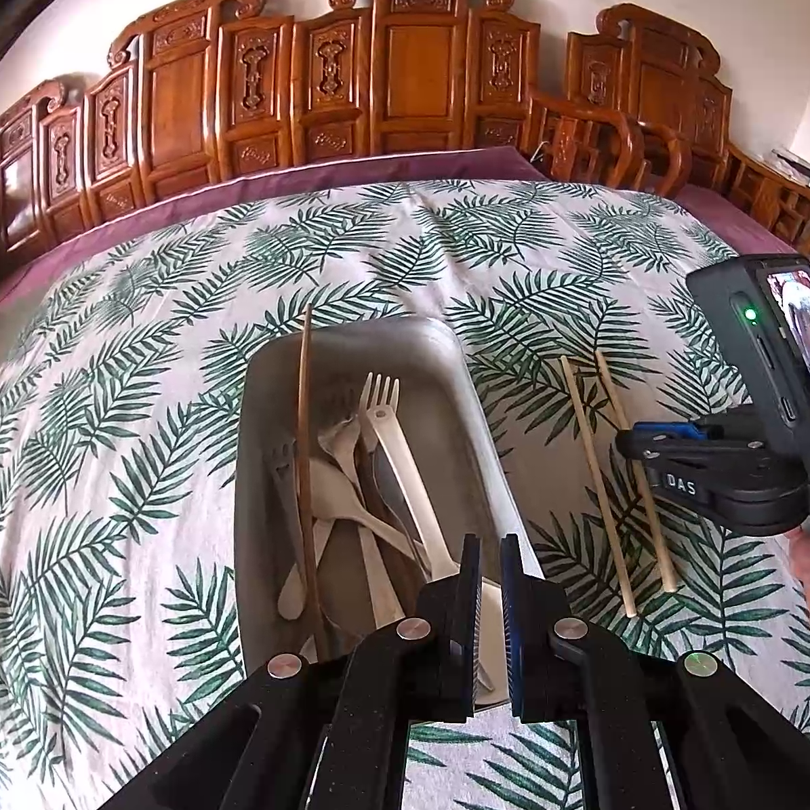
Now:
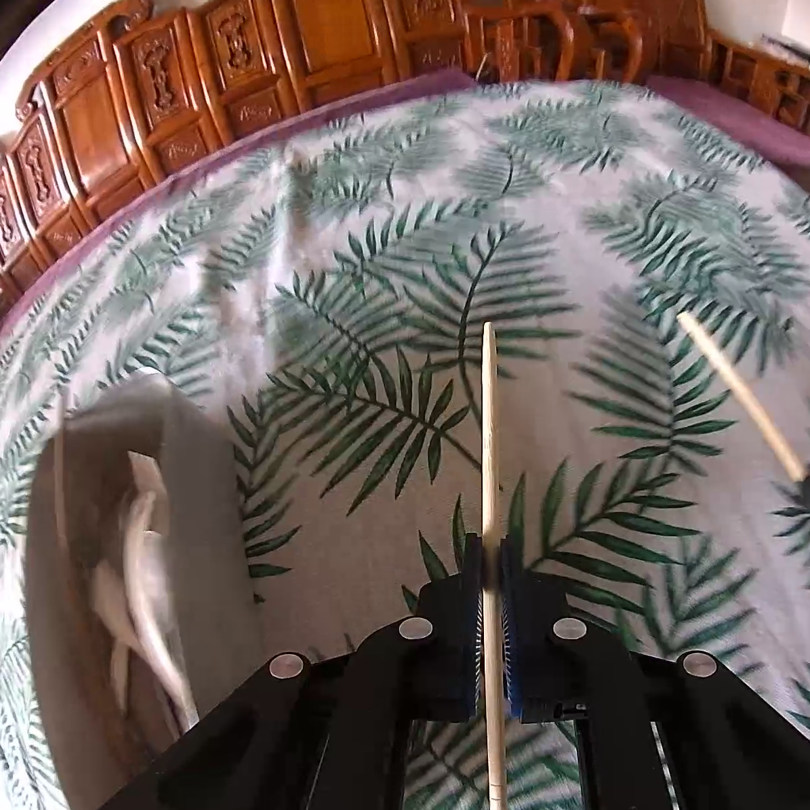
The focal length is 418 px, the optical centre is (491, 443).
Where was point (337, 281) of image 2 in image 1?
[506, 308]
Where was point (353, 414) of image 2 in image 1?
[538, 390]
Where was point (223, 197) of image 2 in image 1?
[360, 214]
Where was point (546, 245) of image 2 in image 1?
[633, 318]
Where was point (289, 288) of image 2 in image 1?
[467, 303]
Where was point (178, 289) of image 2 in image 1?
[344, 274]
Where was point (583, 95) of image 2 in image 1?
[636, 205]
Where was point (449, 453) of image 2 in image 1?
[601, 421]
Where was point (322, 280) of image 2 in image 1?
[491, 304]
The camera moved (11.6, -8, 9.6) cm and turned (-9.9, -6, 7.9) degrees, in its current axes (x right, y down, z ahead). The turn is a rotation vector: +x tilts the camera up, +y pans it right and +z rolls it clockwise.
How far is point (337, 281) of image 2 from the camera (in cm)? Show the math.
Same point in image 1: (506, 308)
Lens distortion: too large to triangulate
Estimated depth: about 22.2 cm
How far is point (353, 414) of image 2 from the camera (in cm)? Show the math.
Same point in image 1: (538, 390)
Lens distortion: small
Without the rotation = (538, 390) rotated by (9.9, 6, -7.9) degrees = (572, 303)
Shift in x = 572 - 353 = 219 px
Pixels from centre = 572 - 491 = 81 px
Depth = (focal length * move right - pixels from centre * move ahead) / shift = (418 * 11.6 - 81 * 9.6) / 219 = (4848.8 - 777.6) / 219 = 4071.2 / 219 = 18.6 cm
